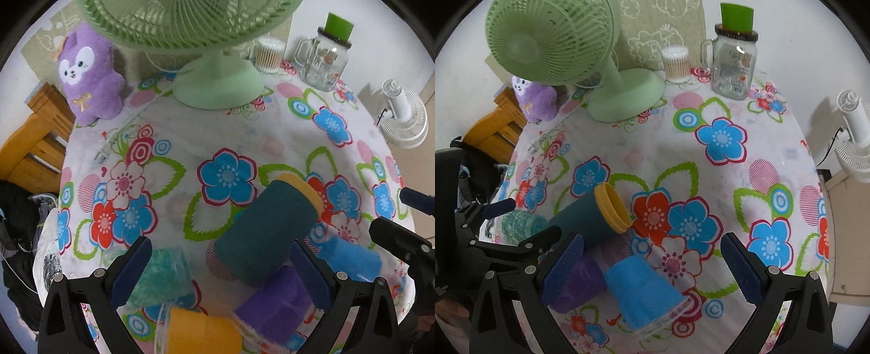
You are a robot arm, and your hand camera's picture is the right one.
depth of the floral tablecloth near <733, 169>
The camera is 21.7 centimetres from the floral tablecloth near <733, 169>.
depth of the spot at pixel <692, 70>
The camera is 32.3 centimetres from the spot at pixel <692, 70>.
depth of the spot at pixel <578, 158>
The camera is 28.7 centimetres from the spot at pixel <578, 158>.
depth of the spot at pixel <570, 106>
The camera is 36.7 centimetres from the spot at pixel <570, 106>.
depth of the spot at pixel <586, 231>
The camera is 17.8 centimetres from the spot at pixel <586, 231>.
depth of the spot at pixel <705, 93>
The camera is 28.3 centimetres from the spot at pixel <705, 93>.
